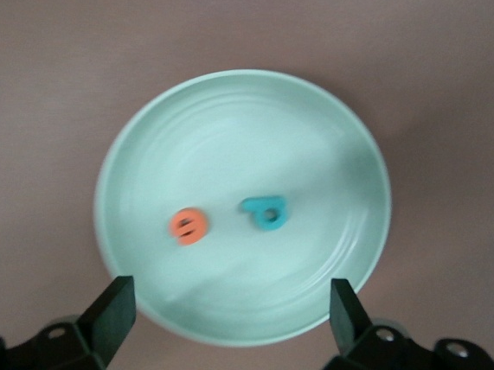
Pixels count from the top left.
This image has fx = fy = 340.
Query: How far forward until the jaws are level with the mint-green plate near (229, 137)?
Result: 8.2 centimetres
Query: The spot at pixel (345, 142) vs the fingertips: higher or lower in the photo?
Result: higher
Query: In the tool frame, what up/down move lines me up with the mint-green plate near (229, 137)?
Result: up: 7.0 centimetres
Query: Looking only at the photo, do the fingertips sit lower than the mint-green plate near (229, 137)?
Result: yes
